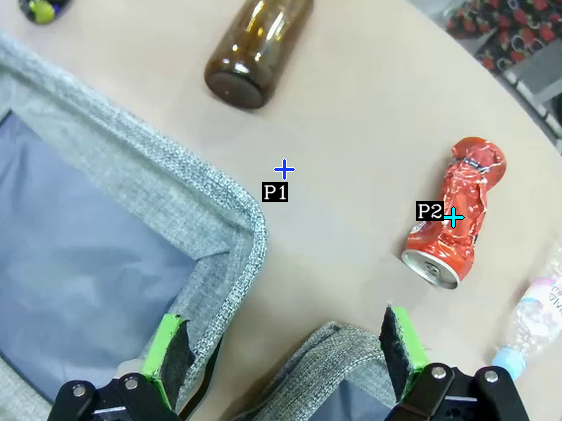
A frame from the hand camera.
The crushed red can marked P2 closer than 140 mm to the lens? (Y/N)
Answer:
N.
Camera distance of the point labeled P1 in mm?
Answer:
Roughly 276 mm.
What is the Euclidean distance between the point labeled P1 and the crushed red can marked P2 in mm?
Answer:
Roughly 136 mm.
